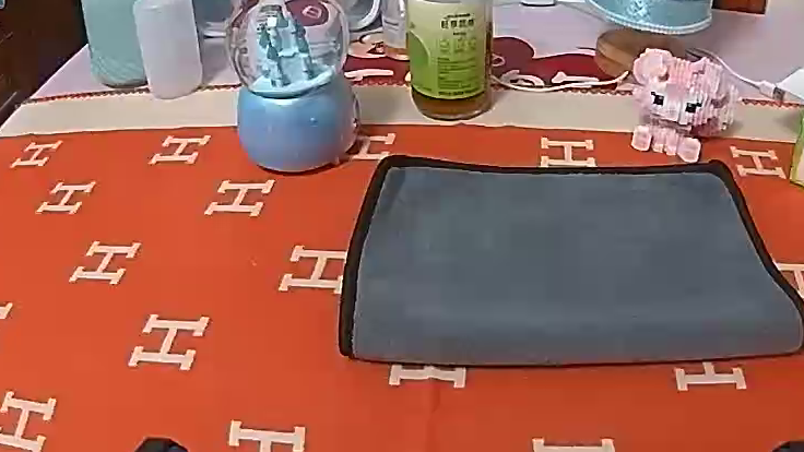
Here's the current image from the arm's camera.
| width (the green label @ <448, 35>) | 7 cm |
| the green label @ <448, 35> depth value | 53 cm |
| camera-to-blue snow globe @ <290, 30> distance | 48 cm |
